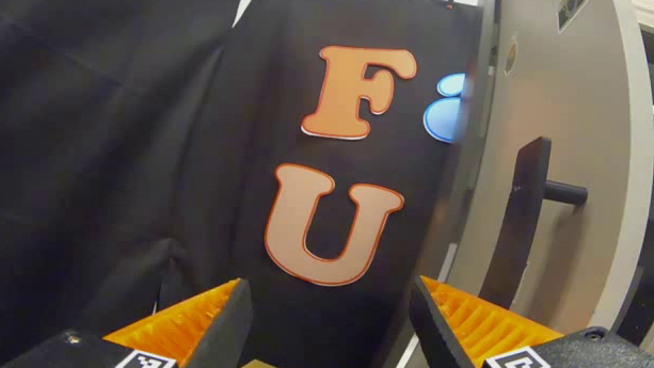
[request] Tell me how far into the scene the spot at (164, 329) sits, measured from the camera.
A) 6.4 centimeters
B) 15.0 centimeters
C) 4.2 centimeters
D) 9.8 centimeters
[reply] D) 9.8 centimeters
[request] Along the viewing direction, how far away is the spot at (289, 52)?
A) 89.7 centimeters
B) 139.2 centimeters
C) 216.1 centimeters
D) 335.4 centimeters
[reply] A) 89.7 centimeters
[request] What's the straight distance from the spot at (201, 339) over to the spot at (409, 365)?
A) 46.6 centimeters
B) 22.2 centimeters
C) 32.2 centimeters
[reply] C) 32.2 centimeters
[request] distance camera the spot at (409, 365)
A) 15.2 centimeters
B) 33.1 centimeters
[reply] B) 33.1 centimeters
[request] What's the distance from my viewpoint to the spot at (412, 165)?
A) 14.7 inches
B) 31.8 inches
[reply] B) 31.8 inches
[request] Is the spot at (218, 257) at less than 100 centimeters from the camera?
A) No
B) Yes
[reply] B) Yes
